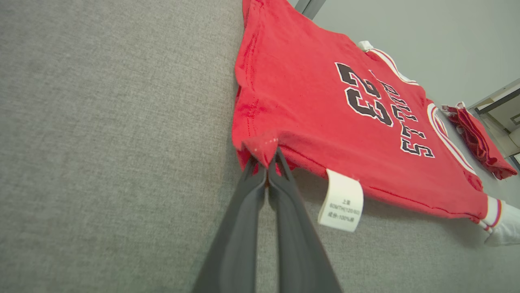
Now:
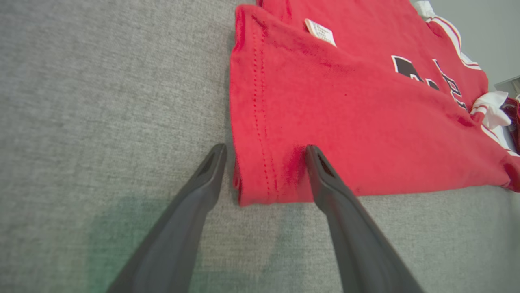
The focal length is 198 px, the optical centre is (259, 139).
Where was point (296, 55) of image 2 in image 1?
[267, 51]
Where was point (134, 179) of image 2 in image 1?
[180, 88]
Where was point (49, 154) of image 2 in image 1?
[139, 70]
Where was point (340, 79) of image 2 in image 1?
[296, 66]
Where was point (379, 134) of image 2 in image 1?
[325, 98]
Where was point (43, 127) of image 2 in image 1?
[136, 58]
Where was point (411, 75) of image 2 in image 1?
[348, 75]
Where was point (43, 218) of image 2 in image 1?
[133, 95]
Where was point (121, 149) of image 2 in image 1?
[174, 75]
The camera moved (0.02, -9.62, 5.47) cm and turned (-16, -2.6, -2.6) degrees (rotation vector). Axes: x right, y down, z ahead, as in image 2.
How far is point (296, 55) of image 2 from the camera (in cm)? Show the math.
Match in image 1: (267, 51)
Lens distortion: small
Without the rotation = (267, 51) rotated by (16, 2.6, 2.6) degrees = (285, -27)
Disparity in y = -27 - 55 = -82 px
Pixels from centre = -27 - 139 = -166 px
Depth = (focal length · move down - pixels from centre · move ahead) / disparity = (198 · (-9.62) - (-166) · 5.47) / (-82) = (-1904.76 - (-908.02)) / (-82) = -996.74 / (-82) = 12.2 cm
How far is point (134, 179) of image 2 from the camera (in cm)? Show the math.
Match in image 1: (180, 88)
Lens distortion: small
Without the rotation = (180, 88) rotated by (16, 2.6, 2.6) degrees = (185, 20)
Disparity in y = 20 - 179 = -159 px
Pixels from centre = 20 - 139 = -119 px
Depth = (focal length · move down - pixels from centre · move ahead) / disparity = (198 · (-9.62) - (-119) · 5.47) / (-159) = (-1904.76 - (-650.93)) / (-159) = -1253.83 / (-159) = 7.9 cm
